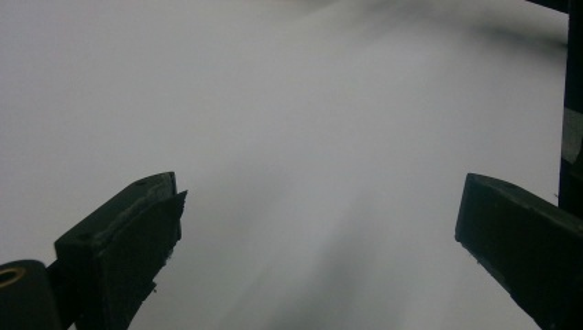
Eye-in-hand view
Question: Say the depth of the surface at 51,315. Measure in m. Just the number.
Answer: 0.049

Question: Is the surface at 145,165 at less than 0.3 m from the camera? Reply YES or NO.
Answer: YES.

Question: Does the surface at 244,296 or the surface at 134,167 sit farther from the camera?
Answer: surface at 134,167

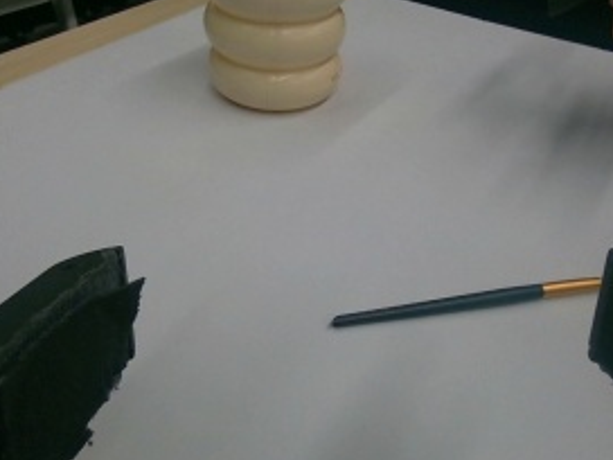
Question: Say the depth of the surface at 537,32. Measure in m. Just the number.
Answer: 0.541

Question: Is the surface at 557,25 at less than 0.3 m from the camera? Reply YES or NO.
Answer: NO.

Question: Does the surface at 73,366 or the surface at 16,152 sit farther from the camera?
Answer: surface at 16,152

